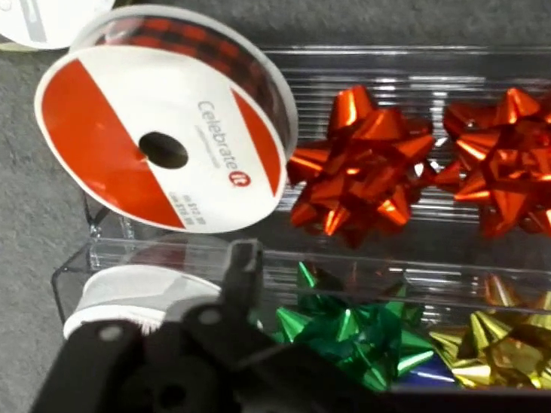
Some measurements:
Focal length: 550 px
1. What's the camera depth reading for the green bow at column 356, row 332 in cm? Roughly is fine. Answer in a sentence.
From the lens, the green bow at column 356, row 332 is about 21 centimeters away.
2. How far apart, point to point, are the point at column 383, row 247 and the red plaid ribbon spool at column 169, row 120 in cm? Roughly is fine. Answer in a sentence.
distance from the point at column 383, row 247 to the red plaid ribbon spool at column 169, row 120 is roughly 12 centimeters
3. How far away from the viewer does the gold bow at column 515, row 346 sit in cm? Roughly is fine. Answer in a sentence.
The gold bow at column 515, row 346 lies at roughly 20 centimeters from the camera.
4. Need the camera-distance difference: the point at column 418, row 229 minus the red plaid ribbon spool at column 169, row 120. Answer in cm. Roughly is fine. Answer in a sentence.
With the red plaid ribbon spool at column 169, row 120 set to zero depth, the point at column 418, row 229 sits at 5 centimeters.
